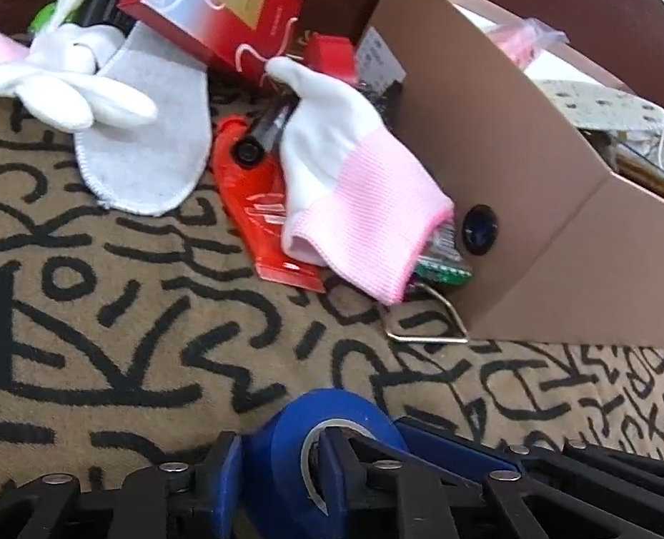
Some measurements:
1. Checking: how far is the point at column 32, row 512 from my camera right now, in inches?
3.0in.
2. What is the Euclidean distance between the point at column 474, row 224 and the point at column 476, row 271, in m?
0.024m.
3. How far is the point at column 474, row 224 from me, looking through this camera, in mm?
269mm.
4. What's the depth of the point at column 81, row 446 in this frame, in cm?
14.3cm.
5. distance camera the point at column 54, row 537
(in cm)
6.8cm.
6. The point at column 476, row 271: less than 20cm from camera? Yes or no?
No.
